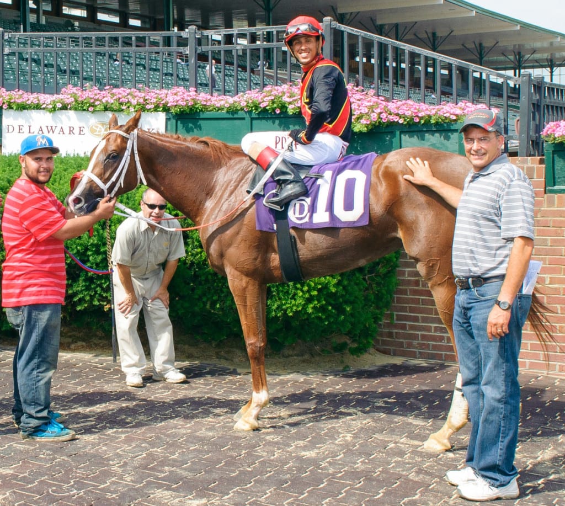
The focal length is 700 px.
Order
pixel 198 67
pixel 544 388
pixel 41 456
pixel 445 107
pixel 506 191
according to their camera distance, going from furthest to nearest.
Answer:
1. pixel 198 67
2. pixel 445 107
3. pixel 544 388
4. pixel 41 456
5. pixel 506 191

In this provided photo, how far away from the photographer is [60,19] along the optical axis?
21.3 meters

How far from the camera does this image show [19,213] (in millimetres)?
4746

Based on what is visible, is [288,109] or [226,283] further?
[288,109]

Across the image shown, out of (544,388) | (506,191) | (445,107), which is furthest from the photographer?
(445,107)

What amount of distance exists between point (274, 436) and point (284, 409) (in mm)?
697

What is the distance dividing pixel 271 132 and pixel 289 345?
329 cm

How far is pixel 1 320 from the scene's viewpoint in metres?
7.75

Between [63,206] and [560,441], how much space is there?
394 centimetres

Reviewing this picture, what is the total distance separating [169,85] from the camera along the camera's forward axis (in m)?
16.5

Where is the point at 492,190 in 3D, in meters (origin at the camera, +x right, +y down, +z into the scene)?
(1.11, -0.33, 3.69)

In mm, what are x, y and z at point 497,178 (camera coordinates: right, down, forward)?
(1133, -393, 3684)

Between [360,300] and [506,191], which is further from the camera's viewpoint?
[360,300]

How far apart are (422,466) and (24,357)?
2.77 metres

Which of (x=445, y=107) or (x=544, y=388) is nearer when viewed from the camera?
(x=544, y=388)

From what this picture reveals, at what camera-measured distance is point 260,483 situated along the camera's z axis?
4078mm

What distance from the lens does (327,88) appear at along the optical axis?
16.1 ft

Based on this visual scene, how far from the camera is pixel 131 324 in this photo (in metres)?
6.52

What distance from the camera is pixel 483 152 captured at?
12.3 feet

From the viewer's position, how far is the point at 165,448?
470 centimetres

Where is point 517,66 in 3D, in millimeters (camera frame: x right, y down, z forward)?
(10080, -8007, 30000)

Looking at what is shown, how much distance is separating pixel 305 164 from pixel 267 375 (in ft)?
8.48

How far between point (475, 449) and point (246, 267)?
211 centimetres
